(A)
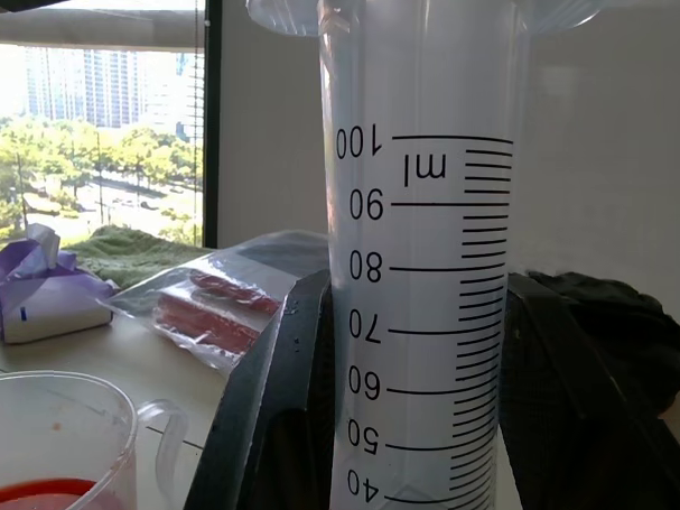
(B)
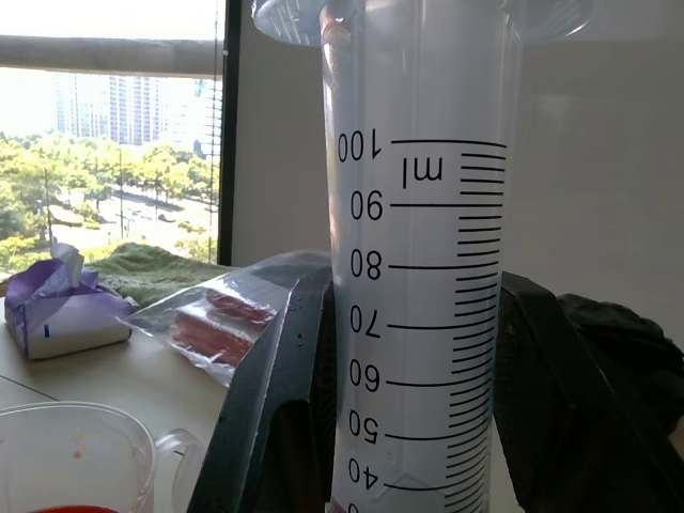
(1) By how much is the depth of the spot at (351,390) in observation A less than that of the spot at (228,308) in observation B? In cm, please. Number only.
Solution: 35
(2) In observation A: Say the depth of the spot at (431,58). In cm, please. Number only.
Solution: 6
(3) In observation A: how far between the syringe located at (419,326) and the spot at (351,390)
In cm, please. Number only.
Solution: 2
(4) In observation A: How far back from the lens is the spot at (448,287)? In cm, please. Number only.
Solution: 7
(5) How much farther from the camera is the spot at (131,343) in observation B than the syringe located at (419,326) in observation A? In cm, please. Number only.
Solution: 40
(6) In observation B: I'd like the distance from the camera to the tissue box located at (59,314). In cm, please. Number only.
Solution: 43
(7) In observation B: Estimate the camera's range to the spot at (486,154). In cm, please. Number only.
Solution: 7
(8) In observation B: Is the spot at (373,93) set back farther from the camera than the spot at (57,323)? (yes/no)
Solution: no
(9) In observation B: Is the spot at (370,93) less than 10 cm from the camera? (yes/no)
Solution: yes
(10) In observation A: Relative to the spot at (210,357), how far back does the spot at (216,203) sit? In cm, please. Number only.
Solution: 56
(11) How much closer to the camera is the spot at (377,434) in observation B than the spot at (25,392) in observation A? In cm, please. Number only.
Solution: 11
